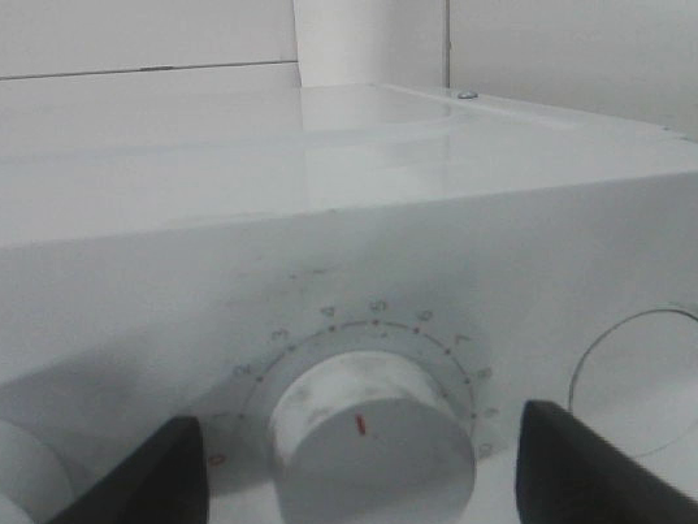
Work out how far the gripper fingertips are from the knob at pixel <371, 455>. Give it in millimeters. A rough figure will do. Spell it out. -> twenty-five millimetres
